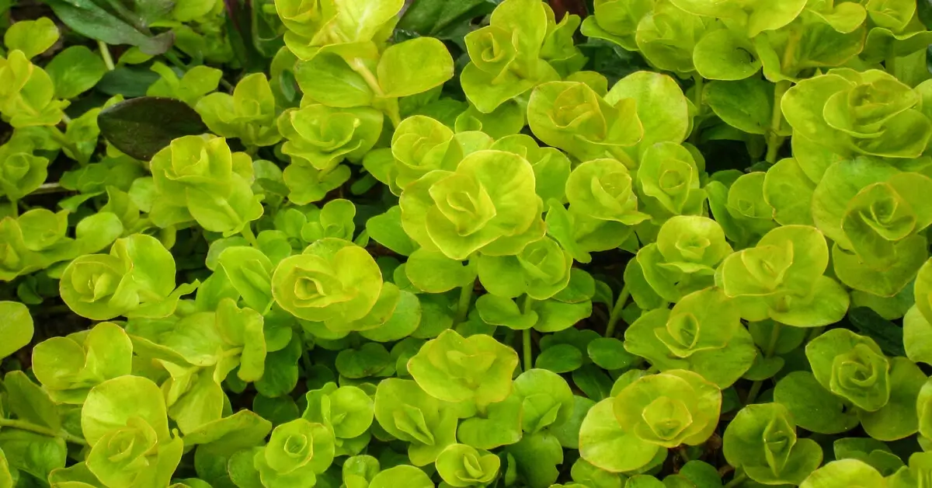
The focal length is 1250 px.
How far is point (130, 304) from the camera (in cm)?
24.3
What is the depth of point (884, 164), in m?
0.23
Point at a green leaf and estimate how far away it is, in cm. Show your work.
Position in the image: (147, 124)
Edges: (101, 129), (200, 120)
Span in pixels = √((200 - 101)² + (129 - 120)²) = 99 px
Physical span ≈ 2.3 cm
Distance from the camera = focal length · physical span / span in pixels = 1250 · 2.3 / 99 = 29.0 cm
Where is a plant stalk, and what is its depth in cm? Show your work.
Position in the image: (777, 123)
Edges: (770, 163), (781, 81)
Span in pixels = √((781 - 770)² + (163 - 81)²) = 83 px
Physical span ≈ 1.7 cm
Distance from the camera = focal length · physical span / span in pixels = 1250 · 1.7 / 83 = 25.6 cm
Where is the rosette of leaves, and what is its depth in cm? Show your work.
Position in the image: (362, 56)
Edges: (285, 33), (449, 78)
Span in pixels = √((449 - 285)² + (78 - 33)²) = 170 px
Physical span ≈ 3.6 cm
Distance from the camera = focal length · physical span / span in pixels = 1250 · 3.6 / 170 = 26.5 cm
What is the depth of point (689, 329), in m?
0.23
